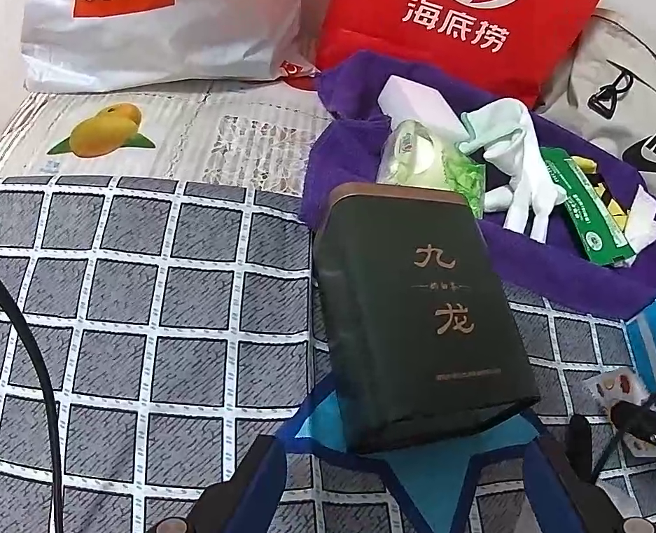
Who's closer to the camera, the beige Nike pouch located at 650,141 or the dark green tin located at 419,316? Tell me briefly.
Answer: The dark green tin is closest.
distance camera the point at 581,300
Tell me briefly.
Answer: 273 mm or so.
Report the depth value at the grey checked bedcover located at 132,337. Tell me briefly.
Answer: Around 201 mm.
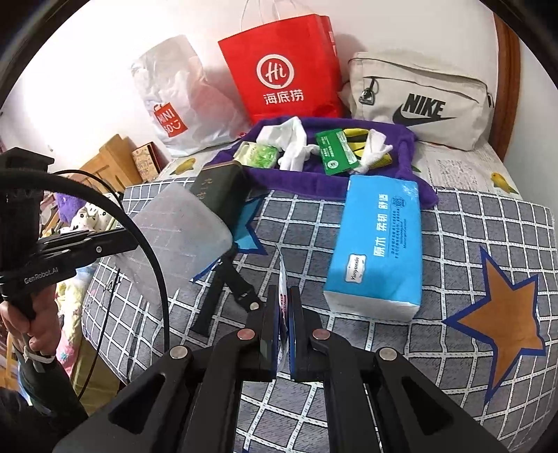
Who's closer to the camera, the point at 143,173 or the limp translucent bag located at 181,233? Tell me briefly.
Answer: The limp translucent bag located at 181,233 is closest.
distance camera the point at 412,303
Tell me briefly.
Answer: 146 mm or so.
Report the depth value at the point at 119,286. Tell me briefly.
Answer: Around 308 mm.
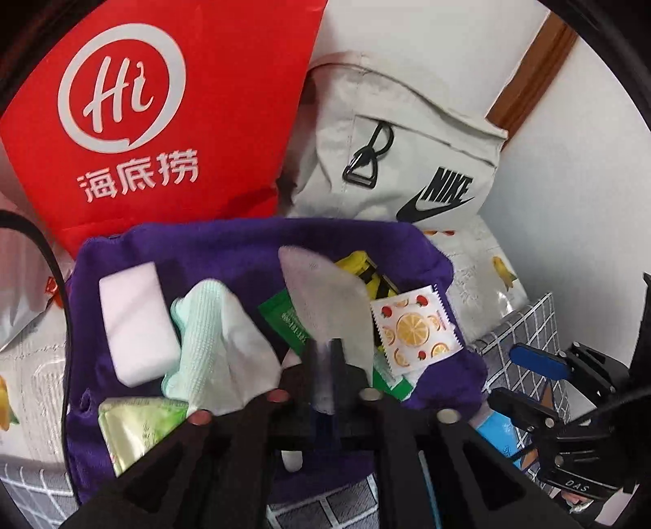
Who's closer to the camera, the green sachet located at 285,322 or the purple cloth located at 252,244? Tell me briefly.
Answer: The green sachet is closest.
distance camera the orange-print sachet located at 415,330
Tell me briefly.
Answer: 186 mm or so.
Report the depth value at the mint cloth located at 204,326. Tell me briefly.
Answer: Around 121 mm.
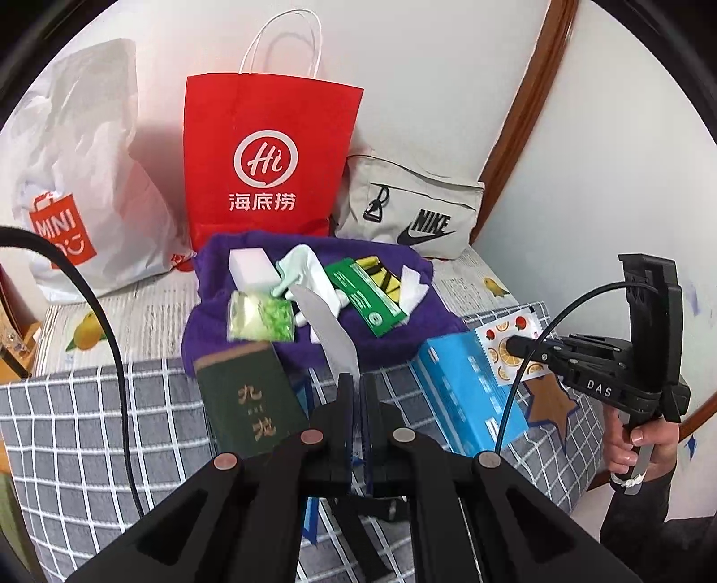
Who's closer to the camera, the point at 435,266 or the red paper bag located at 269,157? Tell me briefly.
Answer: The red paper bag located at 269,157 is closest.
distance camera the green packet located at 363,296
Tell me briefly.
Answer: 365 mm or so.
Report the depth value at the light green pouch located at 260,316. Tell me briefly.
Answer: Around 285 mm.
